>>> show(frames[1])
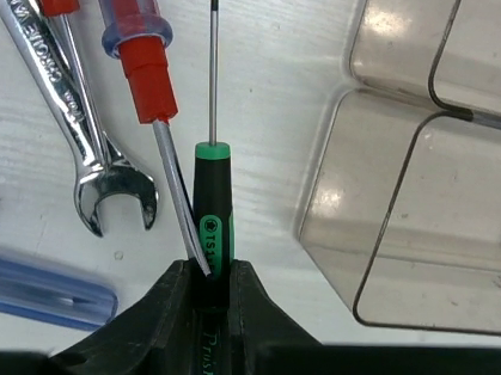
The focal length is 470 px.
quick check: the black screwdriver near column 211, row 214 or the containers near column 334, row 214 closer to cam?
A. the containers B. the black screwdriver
B.
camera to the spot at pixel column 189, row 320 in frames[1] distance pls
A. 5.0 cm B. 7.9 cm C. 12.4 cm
C.
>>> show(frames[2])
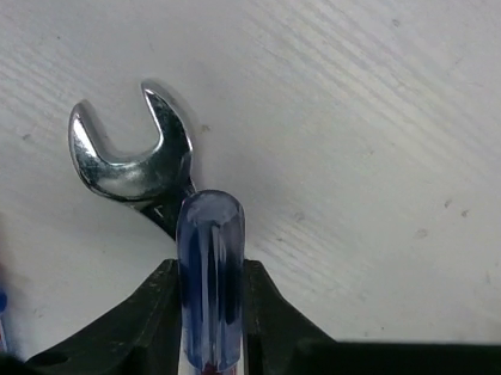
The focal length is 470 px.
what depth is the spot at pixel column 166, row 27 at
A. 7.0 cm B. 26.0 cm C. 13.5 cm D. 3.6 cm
C.
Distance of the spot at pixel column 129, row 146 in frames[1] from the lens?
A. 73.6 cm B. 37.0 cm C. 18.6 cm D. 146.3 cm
C.
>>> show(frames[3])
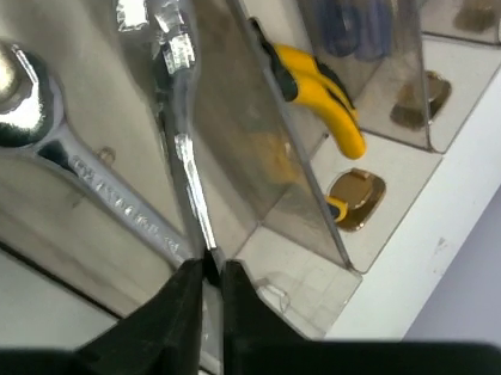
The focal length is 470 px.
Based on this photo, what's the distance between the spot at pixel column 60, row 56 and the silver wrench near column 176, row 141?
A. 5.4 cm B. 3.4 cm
A.
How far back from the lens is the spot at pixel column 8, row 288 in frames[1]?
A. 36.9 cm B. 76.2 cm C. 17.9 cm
C.
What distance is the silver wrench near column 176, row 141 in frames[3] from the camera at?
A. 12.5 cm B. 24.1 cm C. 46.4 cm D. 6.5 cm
A.
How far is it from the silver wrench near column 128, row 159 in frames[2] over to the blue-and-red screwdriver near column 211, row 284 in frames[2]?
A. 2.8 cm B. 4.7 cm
B.
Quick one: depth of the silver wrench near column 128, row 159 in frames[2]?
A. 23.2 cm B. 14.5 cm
B.
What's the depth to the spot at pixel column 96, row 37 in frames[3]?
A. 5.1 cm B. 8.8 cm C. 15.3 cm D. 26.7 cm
C.
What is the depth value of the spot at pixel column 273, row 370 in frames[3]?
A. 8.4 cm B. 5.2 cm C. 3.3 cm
C.
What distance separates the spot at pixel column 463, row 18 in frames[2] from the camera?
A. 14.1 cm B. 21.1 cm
A.
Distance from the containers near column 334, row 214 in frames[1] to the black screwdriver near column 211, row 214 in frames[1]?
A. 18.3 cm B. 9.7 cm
B.
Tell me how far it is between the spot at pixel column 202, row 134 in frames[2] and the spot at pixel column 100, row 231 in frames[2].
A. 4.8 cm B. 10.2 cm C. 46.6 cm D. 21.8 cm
A.
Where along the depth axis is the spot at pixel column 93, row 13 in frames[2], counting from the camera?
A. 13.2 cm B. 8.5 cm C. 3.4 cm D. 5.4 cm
A.
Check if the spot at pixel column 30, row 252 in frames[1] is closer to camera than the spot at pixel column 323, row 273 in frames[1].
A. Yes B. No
A.
